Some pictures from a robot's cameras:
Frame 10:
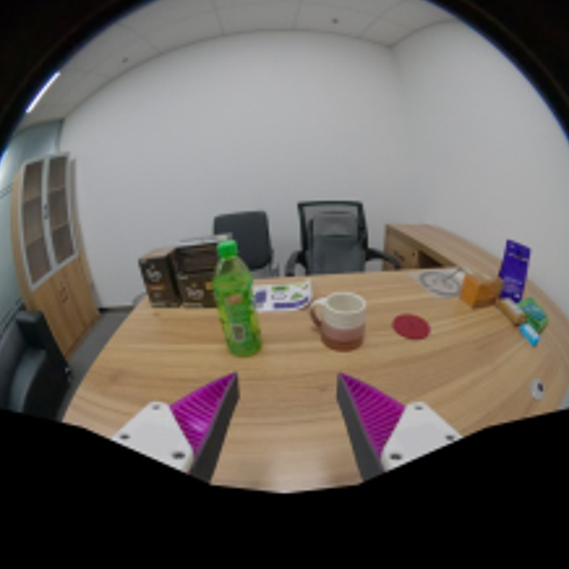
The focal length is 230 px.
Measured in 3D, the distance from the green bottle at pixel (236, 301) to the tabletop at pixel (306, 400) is 0.18m.
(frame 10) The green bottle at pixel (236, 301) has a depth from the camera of 0.35m.
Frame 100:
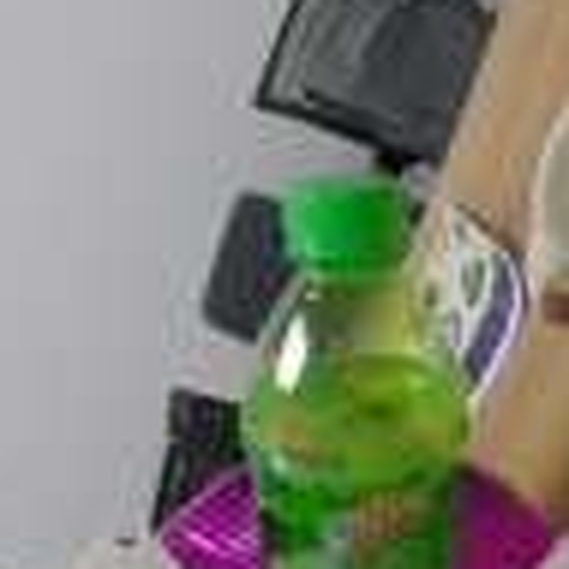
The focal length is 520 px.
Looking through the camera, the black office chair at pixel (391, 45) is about 0.90m away.
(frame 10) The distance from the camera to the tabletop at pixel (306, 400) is 0.30m.
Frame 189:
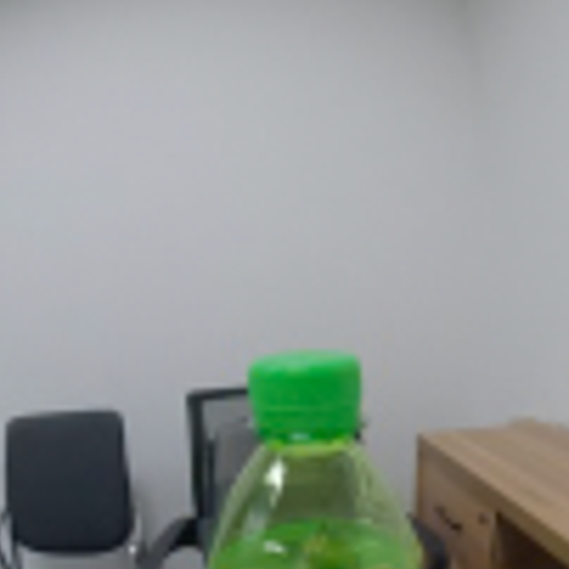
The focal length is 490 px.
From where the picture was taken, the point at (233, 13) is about 1.63m away.
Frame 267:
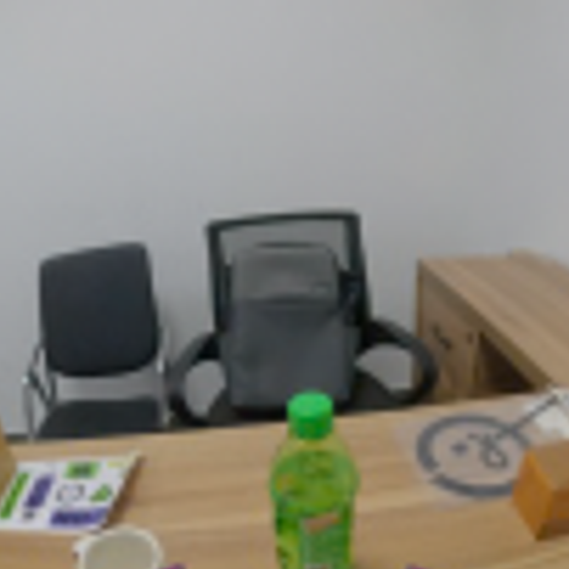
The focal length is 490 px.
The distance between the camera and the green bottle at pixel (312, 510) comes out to 0.30m.
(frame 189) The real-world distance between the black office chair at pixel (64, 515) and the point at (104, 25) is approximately 1.67m.
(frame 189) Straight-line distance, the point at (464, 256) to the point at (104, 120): 1.34m.
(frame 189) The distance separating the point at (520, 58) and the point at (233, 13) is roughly 1.01m.
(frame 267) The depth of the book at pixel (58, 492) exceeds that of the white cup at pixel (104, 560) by 0.17m.
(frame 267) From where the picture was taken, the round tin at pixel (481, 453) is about 0.53m away.
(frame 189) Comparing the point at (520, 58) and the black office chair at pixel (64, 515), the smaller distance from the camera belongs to the black office chair at pixel (64, 515).
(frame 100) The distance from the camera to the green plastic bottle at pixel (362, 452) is 0.10m.
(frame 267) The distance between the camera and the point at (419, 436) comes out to 0.58m.
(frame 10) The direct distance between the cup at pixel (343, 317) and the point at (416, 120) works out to 1.91m.
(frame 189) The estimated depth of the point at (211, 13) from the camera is 1.62m.
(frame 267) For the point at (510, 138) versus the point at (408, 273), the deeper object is the point at (408, 273).
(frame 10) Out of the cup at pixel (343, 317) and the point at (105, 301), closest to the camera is the cup at pixel (343, 317).
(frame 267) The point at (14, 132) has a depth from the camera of 1.52m.
